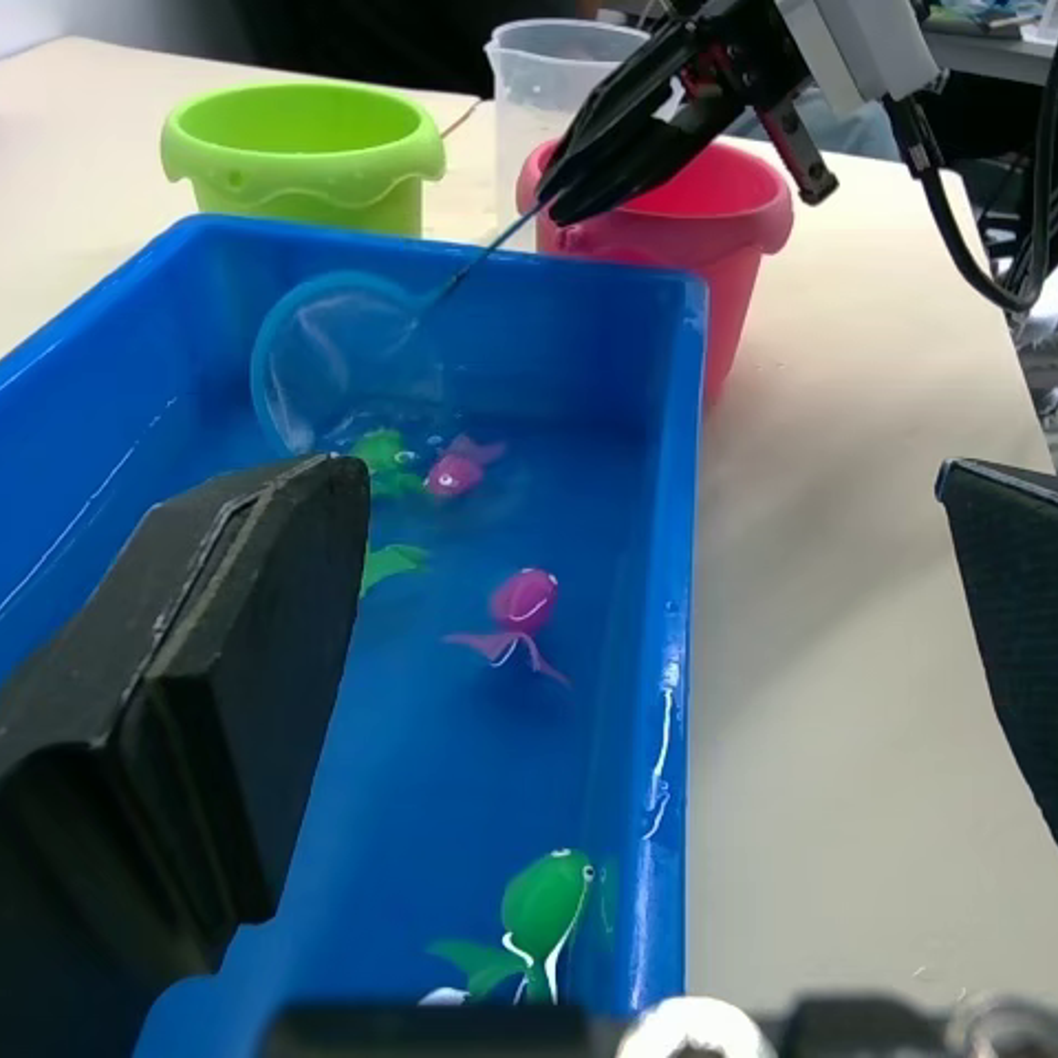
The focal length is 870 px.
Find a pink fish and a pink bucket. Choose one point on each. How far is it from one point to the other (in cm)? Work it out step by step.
Pink fish: pixel (525, 600), depth ≈ 24.0 cm
Pink bucket: pixel (710, 225), depth ≈ 27.2 cm
Gap across the image ≈ 12.8 cm
Depth gap = 27.2 − 24.0 = 3.2 cm
Total distance = √(gap across the image² + depth gap²) = √(12.8² + 3.2²) = 13.2 cm
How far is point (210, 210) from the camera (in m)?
0.33
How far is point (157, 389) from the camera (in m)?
0.29
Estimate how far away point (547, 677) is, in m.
0.23
